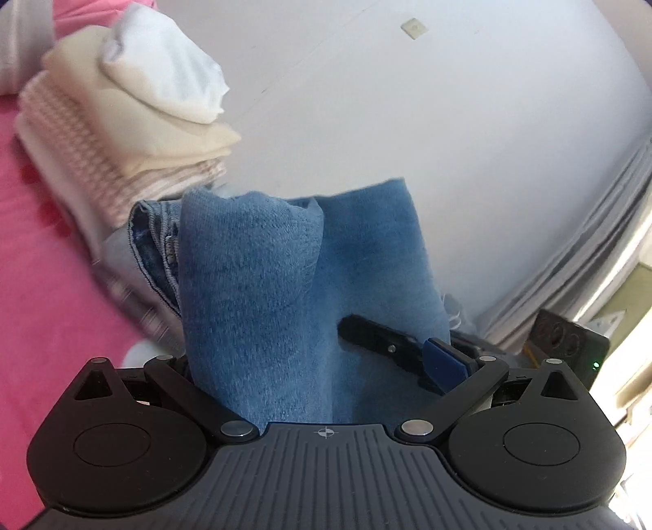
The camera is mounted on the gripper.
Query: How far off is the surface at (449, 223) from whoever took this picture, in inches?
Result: 42.8 inches
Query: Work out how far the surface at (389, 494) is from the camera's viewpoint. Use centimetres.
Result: 4.2 centimetres
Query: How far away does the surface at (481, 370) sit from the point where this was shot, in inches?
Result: 3.3 inches
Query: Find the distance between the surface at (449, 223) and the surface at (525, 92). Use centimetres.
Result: 66.1 centimetres
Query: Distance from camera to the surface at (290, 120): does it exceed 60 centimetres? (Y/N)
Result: Y
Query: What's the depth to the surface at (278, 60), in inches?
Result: 37.7 inches
